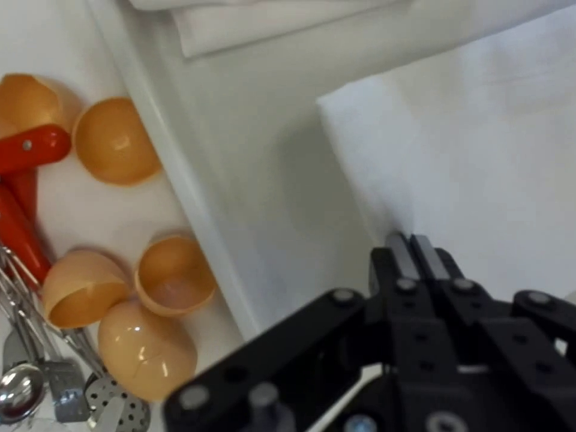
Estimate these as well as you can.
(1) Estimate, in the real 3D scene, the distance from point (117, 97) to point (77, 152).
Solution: 33 mm.
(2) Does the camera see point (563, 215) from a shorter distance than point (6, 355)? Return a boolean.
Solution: True
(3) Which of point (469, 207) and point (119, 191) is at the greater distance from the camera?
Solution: Point (119, 191).
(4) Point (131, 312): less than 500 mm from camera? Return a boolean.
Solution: True
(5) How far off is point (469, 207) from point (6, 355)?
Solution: 303 mm.
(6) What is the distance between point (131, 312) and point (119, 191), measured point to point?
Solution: 70 mm.
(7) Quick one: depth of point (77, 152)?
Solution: 223 mm.
